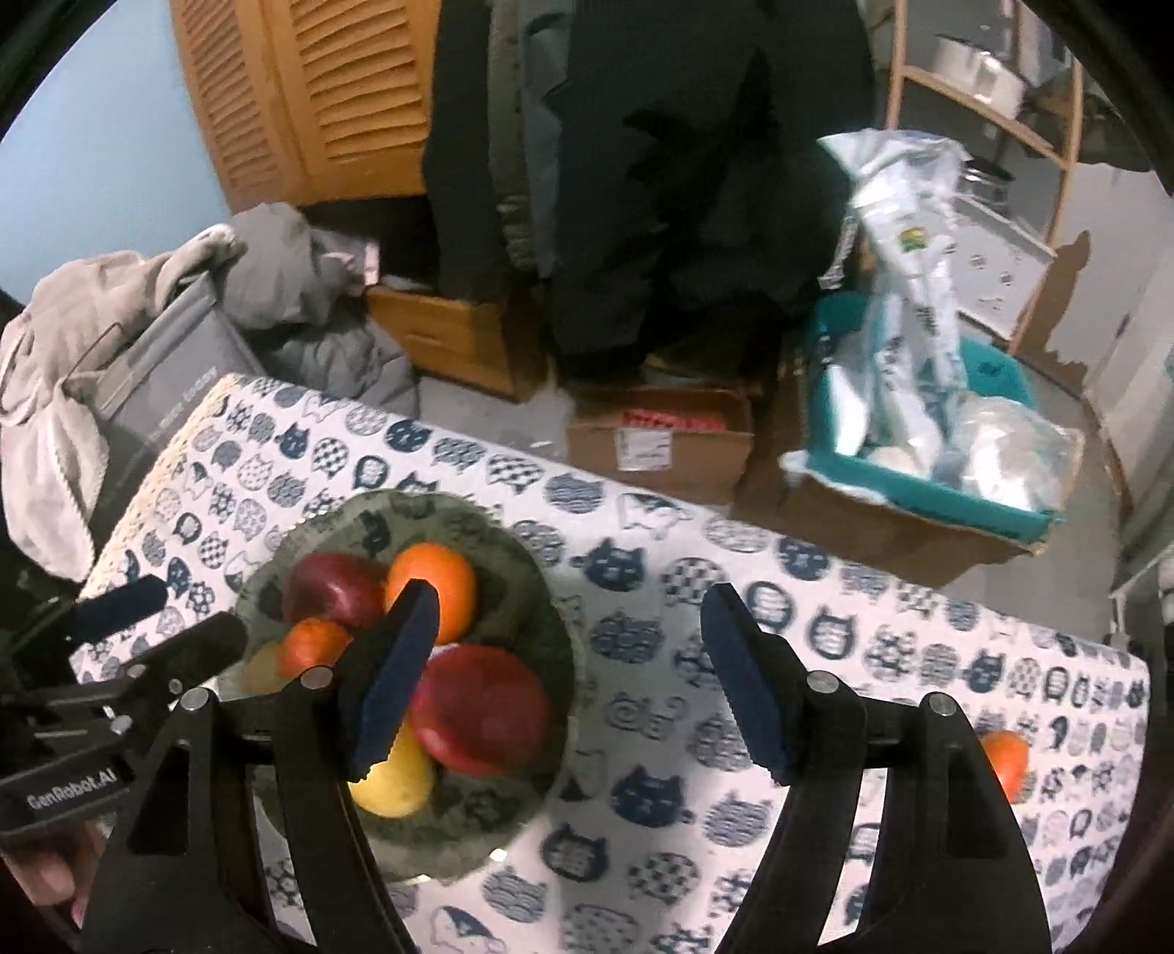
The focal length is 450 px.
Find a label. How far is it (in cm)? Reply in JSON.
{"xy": [642, 448], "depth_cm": 62.7}
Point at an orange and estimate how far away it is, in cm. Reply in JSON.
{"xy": [312, 643], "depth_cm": 19.3}
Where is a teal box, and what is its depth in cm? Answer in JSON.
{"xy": [910, 498], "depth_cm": 33.5}
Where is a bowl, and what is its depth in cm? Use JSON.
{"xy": [467, 820], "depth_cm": 20.3}
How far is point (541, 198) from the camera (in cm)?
38.8
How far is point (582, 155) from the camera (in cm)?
31.6
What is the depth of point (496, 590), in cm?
28.4
